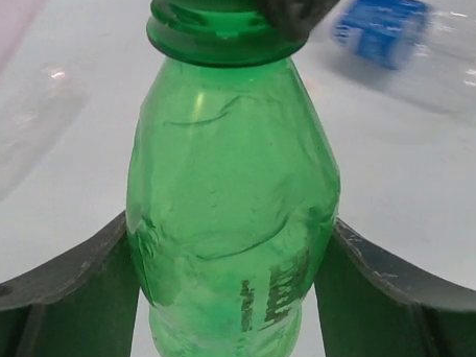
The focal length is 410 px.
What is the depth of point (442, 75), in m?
0.38
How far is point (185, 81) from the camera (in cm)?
8.3
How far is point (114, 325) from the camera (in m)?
0.10
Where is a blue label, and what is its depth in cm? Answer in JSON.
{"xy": [381, 27], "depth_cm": 36.0}
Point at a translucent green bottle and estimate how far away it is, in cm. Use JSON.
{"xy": [233, 186], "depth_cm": 8.7}
